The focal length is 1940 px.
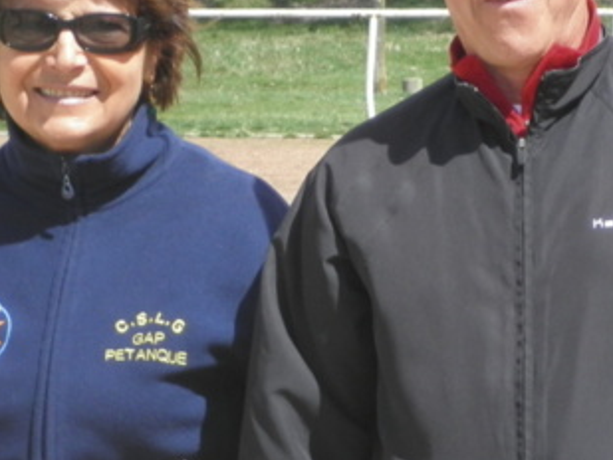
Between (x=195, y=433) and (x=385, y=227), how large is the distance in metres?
0.41

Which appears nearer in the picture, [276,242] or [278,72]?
[276,242]

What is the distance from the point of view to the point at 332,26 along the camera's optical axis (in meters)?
30.1

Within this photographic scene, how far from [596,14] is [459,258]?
47 cm

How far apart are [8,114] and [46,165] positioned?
0.14 meters

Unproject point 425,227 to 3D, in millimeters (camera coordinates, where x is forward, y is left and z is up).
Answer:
(2476, -152, 4)

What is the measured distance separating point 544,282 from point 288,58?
24812 millimetres

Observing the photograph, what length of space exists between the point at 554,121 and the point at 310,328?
1.36 ft

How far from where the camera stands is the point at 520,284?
2.45 metres

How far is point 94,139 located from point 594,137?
0.70 m

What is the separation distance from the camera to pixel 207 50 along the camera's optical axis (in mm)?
27406

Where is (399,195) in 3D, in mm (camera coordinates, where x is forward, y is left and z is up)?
(2497, -120, 45)

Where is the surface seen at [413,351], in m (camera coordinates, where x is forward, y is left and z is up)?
(2.45, -0.13, -0.15)

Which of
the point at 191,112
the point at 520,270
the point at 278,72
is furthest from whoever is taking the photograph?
the point at 278,72

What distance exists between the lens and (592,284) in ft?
7.99

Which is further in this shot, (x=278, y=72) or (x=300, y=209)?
(x=278, y=72)

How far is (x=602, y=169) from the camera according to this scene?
2.48m

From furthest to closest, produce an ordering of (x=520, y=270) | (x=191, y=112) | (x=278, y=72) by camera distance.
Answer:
(x=278, y=72)
(x=191, y=112)
(x=520, y=270)

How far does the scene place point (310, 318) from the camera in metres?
2.50

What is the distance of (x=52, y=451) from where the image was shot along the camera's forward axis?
2.59m

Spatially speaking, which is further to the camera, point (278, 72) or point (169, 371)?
point (278, 72)

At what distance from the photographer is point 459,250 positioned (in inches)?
96.9

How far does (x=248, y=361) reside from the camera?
103 inches
